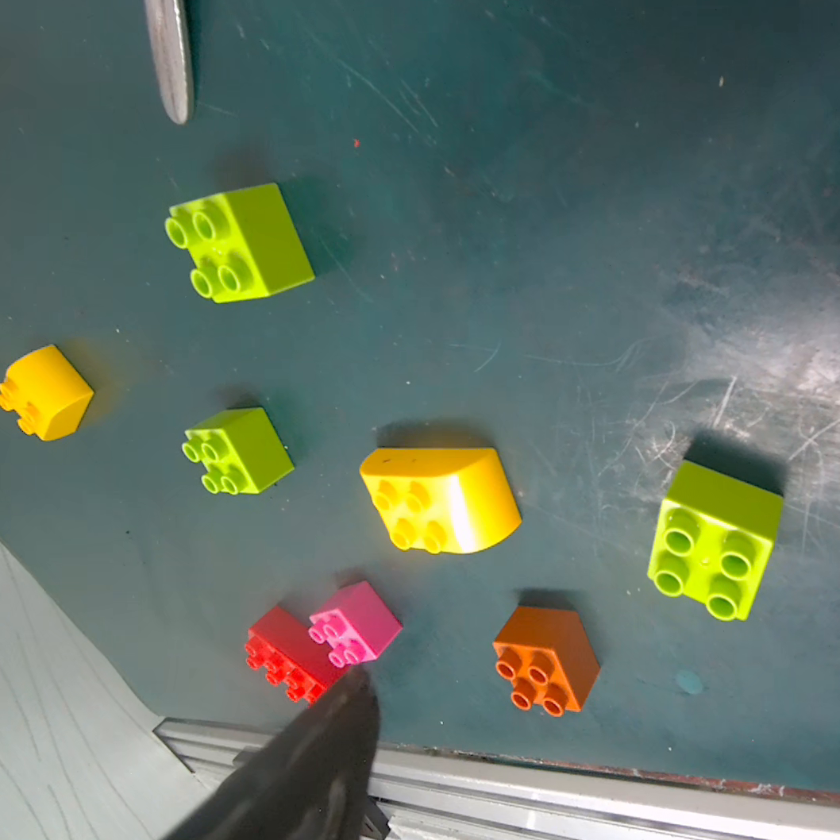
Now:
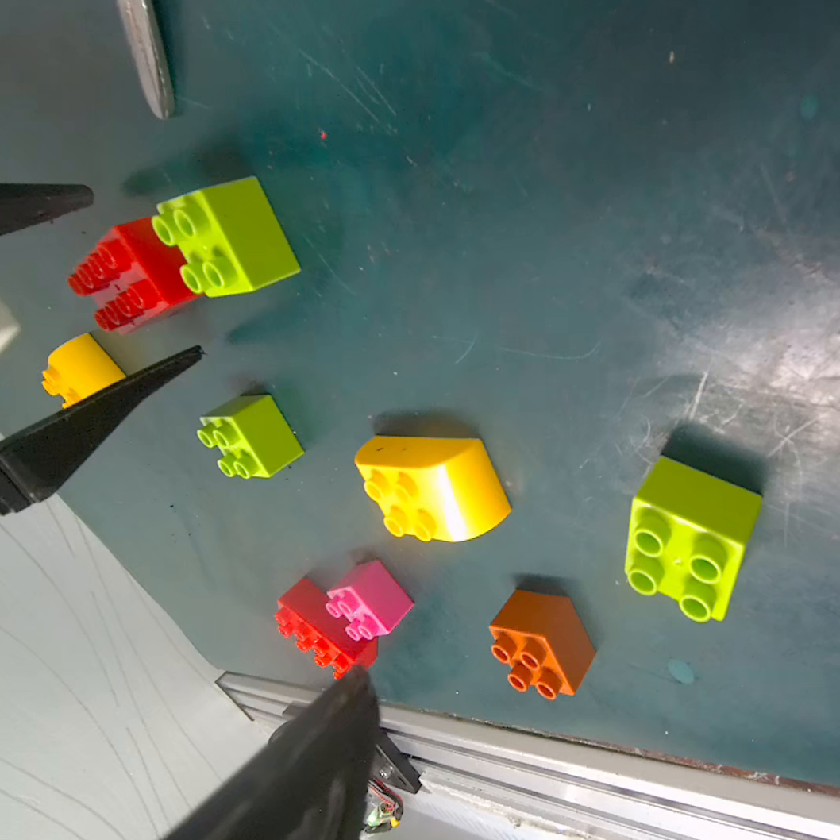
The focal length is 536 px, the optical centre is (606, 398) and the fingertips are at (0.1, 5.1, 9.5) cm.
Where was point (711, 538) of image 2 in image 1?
[741, 536]
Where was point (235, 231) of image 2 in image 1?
[254, 235]
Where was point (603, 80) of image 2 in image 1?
[652, 100]
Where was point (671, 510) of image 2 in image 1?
[700, 509]
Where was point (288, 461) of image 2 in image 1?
[277, 477]
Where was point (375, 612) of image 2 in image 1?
[362, 636]
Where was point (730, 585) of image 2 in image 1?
[755, 583]
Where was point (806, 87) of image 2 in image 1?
out of view
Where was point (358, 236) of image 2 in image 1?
[382, 245]
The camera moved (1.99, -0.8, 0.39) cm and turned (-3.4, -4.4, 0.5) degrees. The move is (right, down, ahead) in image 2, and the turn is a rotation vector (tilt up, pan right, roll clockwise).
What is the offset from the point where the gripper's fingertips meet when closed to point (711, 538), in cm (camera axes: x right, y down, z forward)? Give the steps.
Match in image 1: (741, 536)
Lens distortion: small
Corrected for the turn = (741, 536) rotated by (3.4, 4.4, -0.5) degrees = (785, 504)
Parallax in x = 785 - 711 = 74 px
Pixels from centre = 785 - 606 = 179 px
Depth = (focal length * move right - pixels from centre * move ahead) / parallax = (536 * 1.99 - 179 * 0.39) / 74 = (1066.64 - 69.81) / 74 = 996.83 / 74 = 13.5 cm
Right of the camera ≈ 2.7 cm
Down from the camera ≈ 3.3 cm
From the fingertips = (right, down, depth) - fingertips = (2.7, 3.3, 13.5) - (0.1, 5.1, 9.5) = (2.6, -1.8, 4.0) cm
Between the fingers? no
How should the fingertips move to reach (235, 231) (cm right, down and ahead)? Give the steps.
Match in image 1: (254, 235)
Lens distortion: small
Corrected for the turn = (254, 235) rotated by (3.4, 4.4, -0.5) degrees = (303, 211)
Parallax in x = 303 - 235 = 68 px
Pixels from centre = 303 - 606 = -303 px
Depth = (focal length * move right - pixels from centre * move ahead) / parallax = (536 * 1.99 - (-303) * 0.39) / 68 = (1066.64 - (-118.17)) / 68 = 1184.81 / 68 = 17.4 cm
Right of the camera ≈ -12.1 cm
Down from the camera ≈ -5.1 cm
From the fingertips = (right, down, depth) - fingertips = (-12.1, -5.1, 17.4) - (0.1, 5.1, 9.5) = (-12.2, -10.2, 7.9) cm
Between the fingers? no
